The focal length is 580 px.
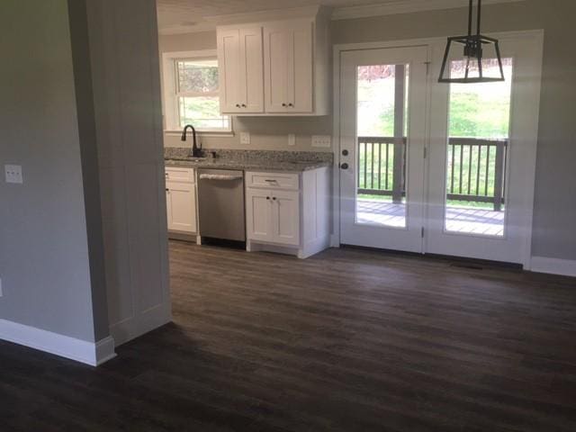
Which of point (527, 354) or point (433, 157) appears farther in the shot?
point (433, 157)

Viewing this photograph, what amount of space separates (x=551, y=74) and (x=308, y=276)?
2.69m

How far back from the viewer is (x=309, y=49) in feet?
18.4

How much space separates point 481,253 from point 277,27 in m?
2.95

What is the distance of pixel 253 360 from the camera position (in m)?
3.41

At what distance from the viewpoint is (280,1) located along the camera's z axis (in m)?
5.27

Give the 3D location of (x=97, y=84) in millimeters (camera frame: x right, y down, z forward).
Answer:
(-1084, -751, 3289)

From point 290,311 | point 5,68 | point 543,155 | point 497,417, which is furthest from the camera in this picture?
point 543,155

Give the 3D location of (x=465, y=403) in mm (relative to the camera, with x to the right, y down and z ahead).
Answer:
(884, 933, 2873)

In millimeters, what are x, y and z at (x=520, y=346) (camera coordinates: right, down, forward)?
(1437, 803, 3568)

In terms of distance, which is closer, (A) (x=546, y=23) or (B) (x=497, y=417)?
(B) (x=497, y=417)

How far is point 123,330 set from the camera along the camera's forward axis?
364 centimetres

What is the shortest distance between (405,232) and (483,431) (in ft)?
10.8

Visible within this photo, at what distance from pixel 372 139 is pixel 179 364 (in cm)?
329

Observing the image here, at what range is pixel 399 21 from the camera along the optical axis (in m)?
5.47

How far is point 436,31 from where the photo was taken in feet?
17.5

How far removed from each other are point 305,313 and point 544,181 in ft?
8.18

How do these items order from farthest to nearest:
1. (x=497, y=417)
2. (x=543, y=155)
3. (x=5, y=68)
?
1. (x=543, y=155)
2. (x=5, y=68)
3. (x=497, y=417)

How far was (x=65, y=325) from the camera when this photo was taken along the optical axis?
135 inches

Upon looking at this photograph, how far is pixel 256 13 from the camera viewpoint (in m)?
5.79

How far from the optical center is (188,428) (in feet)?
8.79

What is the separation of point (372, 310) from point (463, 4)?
2872 millimetres
